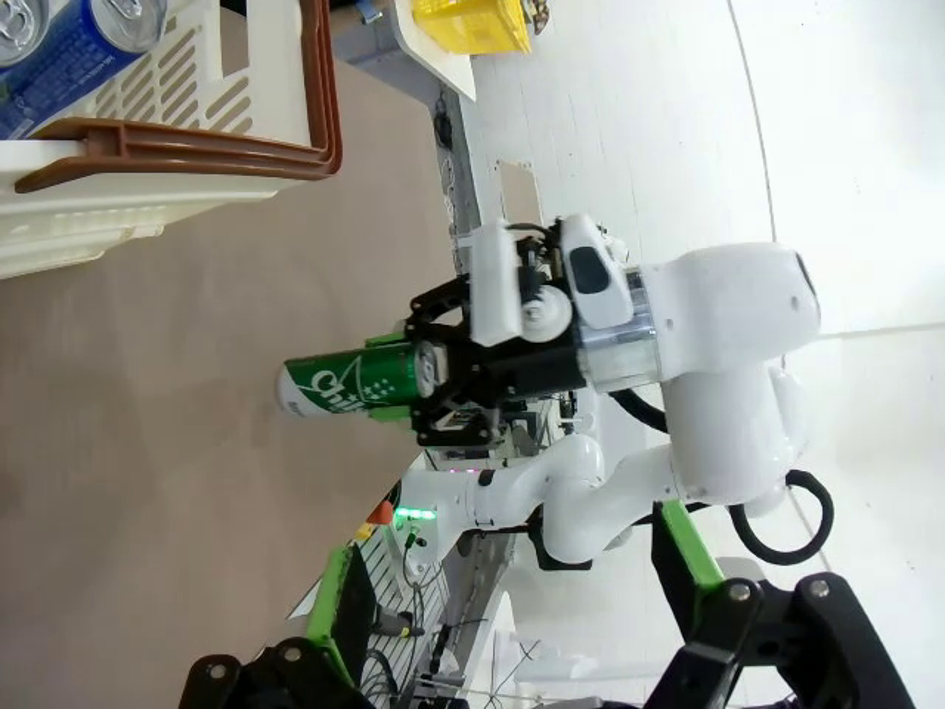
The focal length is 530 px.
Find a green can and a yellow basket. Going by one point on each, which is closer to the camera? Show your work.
Green can: pixel (399, 372), depth ≈ 39.4 cm
Yellow basket: pixel (464, 25), depth ≈ 101.2 cm
Depths: 39.4 < 101.2
Answer: green can
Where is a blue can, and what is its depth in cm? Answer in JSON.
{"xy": [96, 37], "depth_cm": 15.2}
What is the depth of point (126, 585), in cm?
29.1
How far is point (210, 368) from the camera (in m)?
0.400
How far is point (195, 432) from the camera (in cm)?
37.9
